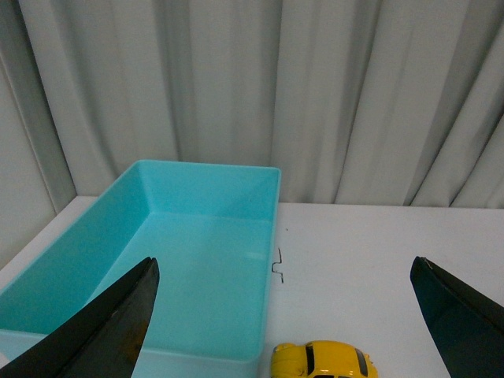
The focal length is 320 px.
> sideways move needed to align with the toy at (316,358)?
Maybe 0.05 m to the right.
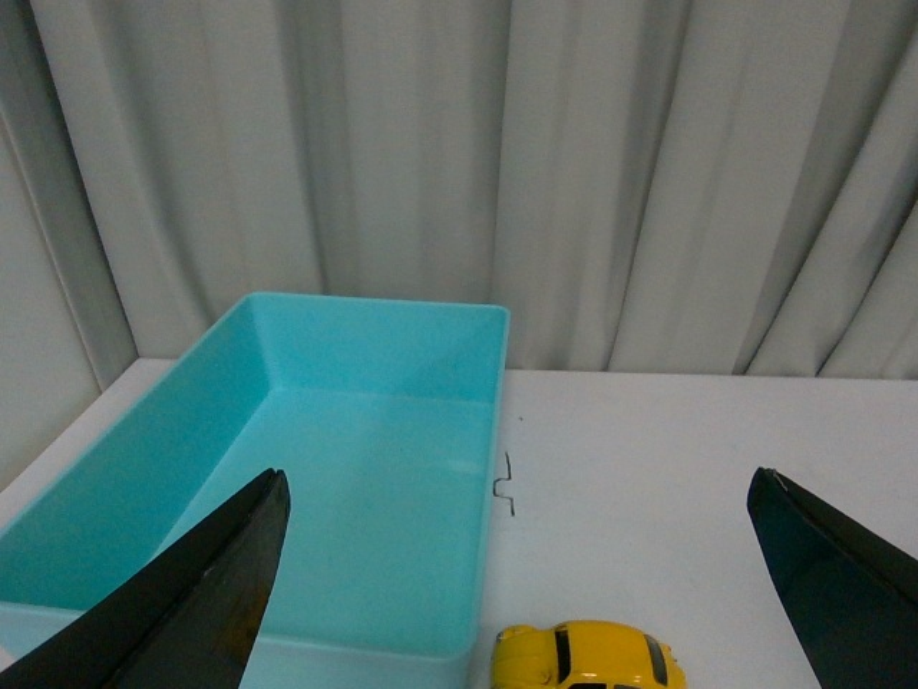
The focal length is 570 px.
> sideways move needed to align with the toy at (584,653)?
Maybe 0.06 m to the right.
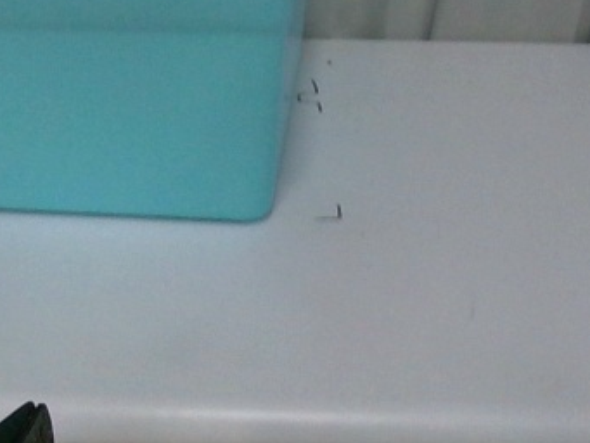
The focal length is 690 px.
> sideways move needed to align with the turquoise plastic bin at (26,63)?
Maybe 0.11 m to the left.
